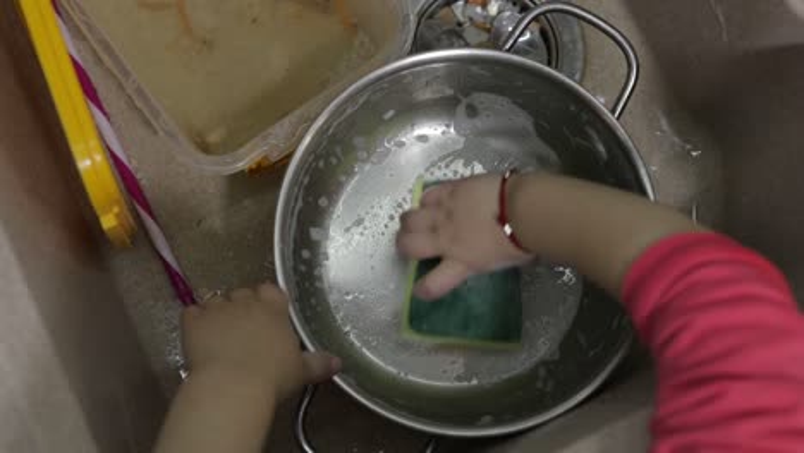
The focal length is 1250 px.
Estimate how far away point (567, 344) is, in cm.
77.3
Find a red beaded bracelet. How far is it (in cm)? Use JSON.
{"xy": [505, 213], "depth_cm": 67.3}
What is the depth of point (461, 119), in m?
0.81
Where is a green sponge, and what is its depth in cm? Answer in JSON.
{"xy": [464, 308], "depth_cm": 78.1}
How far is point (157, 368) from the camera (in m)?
0.81
